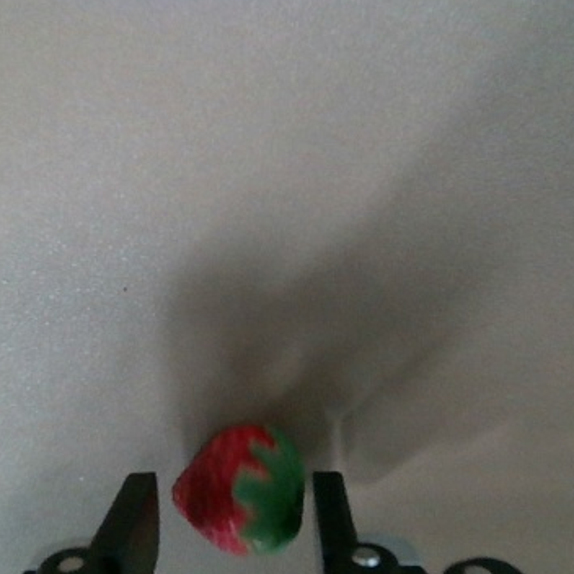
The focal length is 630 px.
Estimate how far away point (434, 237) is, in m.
0.150
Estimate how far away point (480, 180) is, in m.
0.145
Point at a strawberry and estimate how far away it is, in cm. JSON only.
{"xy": [237, 493], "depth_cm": 15.0}
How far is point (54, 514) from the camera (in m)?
0.179
